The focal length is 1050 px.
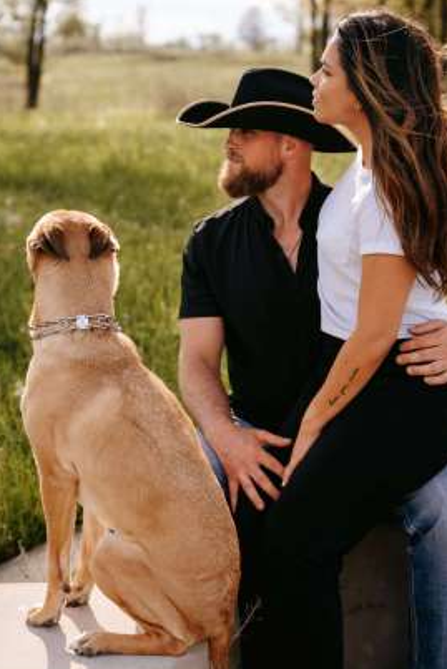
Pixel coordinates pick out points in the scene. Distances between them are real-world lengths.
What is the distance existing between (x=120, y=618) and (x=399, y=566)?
1022 millimetres

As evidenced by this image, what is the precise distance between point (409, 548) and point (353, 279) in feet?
2.99

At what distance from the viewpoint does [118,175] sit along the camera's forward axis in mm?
13014

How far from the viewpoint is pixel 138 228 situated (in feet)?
33.8

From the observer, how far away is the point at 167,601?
3.07 meters

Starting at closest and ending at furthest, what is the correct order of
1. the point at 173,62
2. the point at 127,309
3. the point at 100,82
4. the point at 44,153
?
the point at 127,309
the point at 44,153
the point at 100,82
the point at 173,62

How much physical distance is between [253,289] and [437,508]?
3.63 feet

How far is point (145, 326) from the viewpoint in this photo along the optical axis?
23.4ft

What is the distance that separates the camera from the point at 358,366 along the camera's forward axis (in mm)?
3284

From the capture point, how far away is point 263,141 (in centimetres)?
406

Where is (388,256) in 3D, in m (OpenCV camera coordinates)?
(0.50, -0.24, 3.21)

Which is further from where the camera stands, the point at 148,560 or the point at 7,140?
the point at 7,140

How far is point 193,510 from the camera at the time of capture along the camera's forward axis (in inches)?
121

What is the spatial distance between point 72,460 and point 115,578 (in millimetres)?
368

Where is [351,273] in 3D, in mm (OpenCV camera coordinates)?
(421, -203, 3459)

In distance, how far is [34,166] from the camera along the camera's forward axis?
1328 cm

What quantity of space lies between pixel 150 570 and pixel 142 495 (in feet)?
0.71

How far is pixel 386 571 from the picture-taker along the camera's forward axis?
3733mm

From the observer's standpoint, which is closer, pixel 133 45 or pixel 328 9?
pixel 328 9

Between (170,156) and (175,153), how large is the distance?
11.8 inches

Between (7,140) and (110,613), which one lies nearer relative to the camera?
(110,613)

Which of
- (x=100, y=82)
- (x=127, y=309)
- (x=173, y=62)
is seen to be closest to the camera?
(x=127, y=309)

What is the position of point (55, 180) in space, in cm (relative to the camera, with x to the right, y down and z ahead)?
(-205, -189, 1271)
